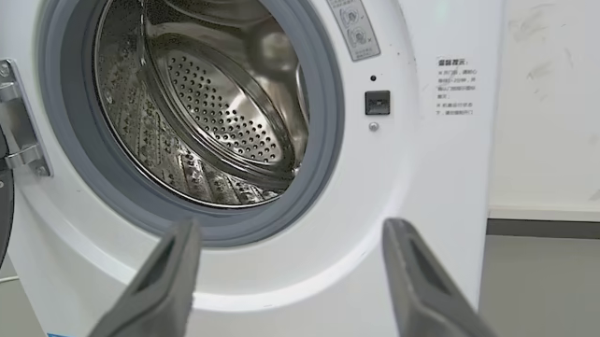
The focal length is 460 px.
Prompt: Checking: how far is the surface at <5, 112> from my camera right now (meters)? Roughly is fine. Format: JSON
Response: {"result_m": 0.52}

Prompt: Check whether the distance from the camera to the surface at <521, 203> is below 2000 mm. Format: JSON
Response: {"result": true}

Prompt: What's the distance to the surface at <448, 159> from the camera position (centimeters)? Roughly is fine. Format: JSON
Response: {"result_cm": 41}

